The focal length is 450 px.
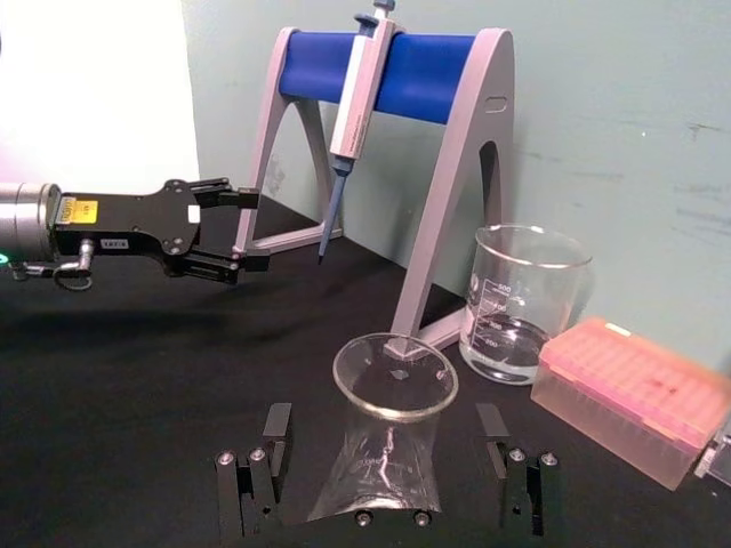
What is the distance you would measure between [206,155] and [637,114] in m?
0.899

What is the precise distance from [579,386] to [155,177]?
0.993m

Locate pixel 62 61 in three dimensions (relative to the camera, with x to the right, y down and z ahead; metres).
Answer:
(-0.568, -0.404, 0.843)

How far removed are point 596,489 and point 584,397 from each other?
64mm

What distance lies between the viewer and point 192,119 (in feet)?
3.367

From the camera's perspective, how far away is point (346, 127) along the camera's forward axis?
15.87 inches

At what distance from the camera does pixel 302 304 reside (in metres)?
0.492

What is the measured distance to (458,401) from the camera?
1.210ft

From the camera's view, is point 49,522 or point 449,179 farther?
point 449,179

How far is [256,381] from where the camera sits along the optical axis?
14.66 inches

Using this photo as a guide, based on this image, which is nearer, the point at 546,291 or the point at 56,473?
the point at 56,473

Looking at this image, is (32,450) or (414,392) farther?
(32,450)

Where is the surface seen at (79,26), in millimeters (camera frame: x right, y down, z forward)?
(-533, -466, 838)

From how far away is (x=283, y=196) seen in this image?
2.603ft

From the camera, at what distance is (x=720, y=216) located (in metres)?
0.325

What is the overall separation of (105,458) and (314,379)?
159mm

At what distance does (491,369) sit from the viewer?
39.0cm
